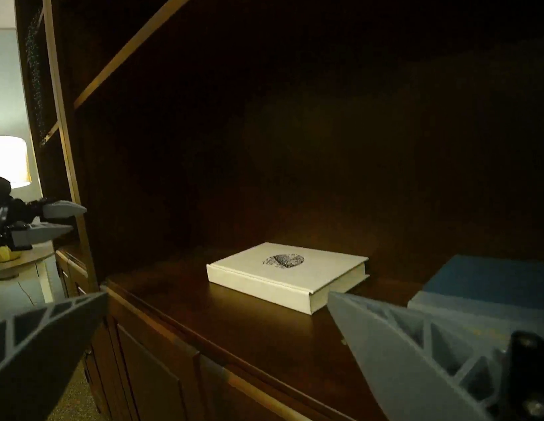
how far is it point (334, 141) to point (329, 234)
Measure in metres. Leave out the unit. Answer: 0.163
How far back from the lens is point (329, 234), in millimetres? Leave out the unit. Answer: 592
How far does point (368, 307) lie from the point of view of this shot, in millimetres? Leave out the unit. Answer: 95
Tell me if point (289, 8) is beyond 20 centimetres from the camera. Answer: Yes.
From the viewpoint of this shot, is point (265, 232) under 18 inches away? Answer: No.
